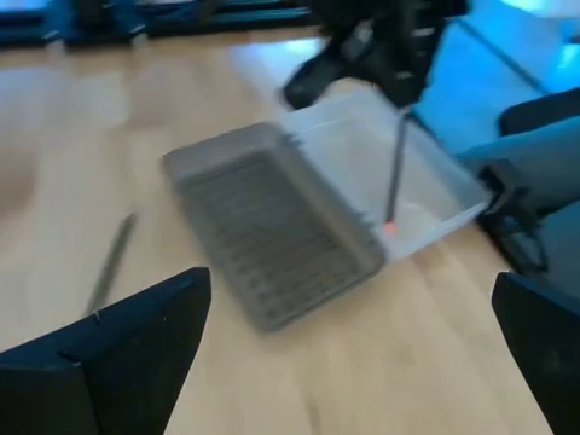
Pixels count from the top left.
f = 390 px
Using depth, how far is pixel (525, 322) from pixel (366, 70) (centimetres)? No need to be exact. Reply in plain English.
It comes to 28 cm.
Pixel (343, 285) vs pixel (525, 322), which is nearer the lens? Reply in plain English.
Pixel (525, 322), it seems.
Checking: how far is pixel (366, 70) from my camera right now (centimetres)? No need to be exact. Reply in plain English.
33 cm.
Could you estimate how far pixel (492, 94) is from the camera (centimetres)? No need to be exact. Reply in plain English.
207 cm.
